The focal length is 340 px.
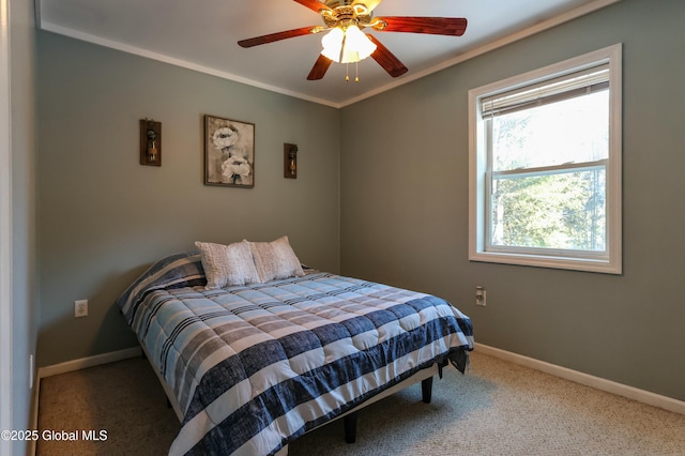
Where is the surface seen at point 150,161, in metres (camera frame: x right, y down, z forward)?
(-1.58, -0.55, 2.79)

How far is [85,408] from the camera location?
2.01 meters

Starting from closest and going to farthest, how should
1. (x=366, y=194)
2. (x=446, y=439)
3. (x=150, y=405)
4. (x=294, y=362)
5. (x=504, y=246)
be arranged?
(x=294, y=362), (x=446, y=439), (x=150, y=405), (x=504, y=246), (x=366, y=194)

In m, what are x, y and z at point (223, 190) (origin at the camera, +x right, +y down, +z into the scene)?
(-1.13, -0.36, 3.19)

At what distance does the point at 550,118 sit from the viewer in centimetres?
251

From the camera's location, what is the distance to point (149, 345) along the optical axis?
75.3 inches

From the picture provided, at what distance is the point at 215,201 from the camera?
124 inches

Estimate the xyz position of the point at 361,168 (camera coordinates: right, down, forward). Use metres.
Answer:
(0.21, -0.67, 3.82)

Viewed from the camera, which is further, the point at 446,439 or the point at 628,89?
the point at 628,89

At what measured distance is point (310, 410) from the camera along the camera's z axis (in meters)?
1.39

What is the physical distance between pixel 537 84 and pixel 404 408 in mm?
2443

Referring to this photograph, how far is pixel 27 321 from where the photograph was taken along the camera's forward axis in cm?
154

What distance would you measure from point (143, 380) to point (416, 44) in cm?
322

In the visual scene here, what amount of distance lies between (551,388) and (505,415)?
1.82 feet

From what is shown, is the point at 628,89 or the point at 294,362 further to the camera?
the point at 628,89

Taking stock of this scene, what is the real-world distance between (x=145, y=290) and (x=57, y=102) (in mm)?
1488

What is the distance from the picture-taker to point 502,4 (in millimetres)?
2201

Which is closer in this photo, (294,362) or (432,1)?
(294,362)

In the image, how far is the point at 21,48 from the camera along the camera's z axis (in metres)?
1.39

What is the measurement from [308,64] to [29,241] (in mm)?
2401

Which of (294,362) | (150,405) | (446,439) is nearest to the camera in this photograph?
(294,362)

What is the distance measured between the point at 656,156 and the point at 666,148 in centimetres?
6

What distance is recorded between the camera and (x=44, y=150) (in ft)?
7.77
